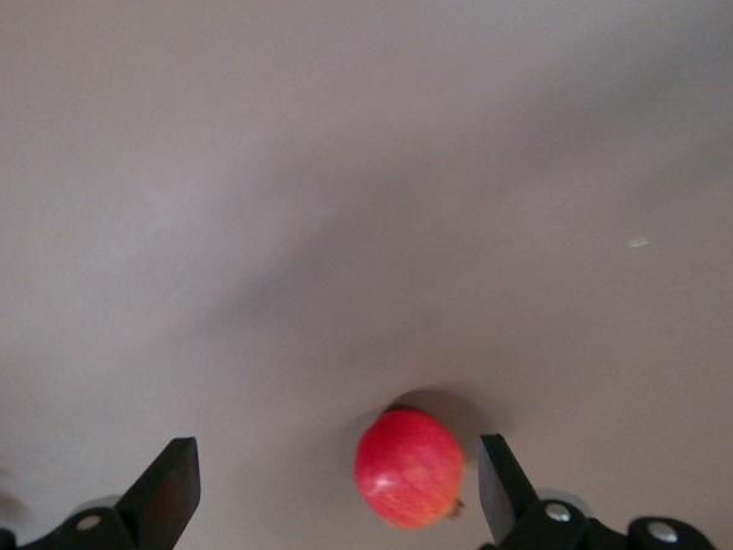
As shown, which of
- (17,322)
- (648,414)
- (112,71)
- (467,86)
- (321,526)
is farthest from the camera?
(321,526)

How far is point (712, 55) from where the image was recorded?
0.238 m

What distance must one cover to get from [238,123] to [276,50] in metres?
0.049

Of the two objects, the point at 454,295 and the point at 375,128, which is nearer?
the point at 375,128

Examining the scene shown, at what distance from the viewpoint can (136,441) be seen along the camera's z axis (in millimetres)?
405

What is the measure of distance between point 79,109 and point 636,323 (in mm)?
380

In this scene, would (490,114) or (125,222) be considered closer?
(490,114)

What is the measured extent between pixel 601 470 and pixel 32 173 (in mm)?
455

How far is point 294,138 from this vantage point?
28.7 cm

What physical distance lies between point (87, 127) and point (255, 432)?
252 millimetres

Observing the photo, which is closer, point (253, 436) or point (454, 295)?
point (454, 295)

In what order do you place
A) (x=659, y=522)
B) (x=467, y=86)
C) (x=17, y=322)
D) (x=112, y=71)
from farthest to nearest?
(x=17, y=322) → (x=112, y=71) → (x=467, y=86) → (x=659, y=522)

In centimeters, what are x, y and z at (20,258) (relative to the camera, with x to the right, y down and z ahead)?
(-25.6, -1.2, 35.0)

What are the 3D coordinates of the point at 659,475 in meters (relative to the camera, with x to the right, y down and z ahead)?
(0.214, 0.146, 0.342)

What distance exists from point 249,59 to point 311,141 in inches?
2.27

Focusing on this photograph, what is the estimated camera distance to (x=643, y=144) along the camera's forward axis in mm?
259

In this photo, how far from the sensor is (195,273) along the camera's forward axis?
0.333 metres

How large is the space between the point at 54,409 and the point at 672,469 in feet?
1.614

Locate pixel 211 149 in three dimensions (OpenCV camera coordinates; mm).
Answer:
(-97, -79, 297)

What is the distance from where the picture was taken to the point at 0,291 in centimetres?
36.5

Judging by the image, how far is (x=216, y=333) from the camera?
0.350 metres

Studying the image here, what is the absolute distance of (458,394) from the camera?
0.339 meters

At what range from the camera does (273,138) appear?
0.948ft
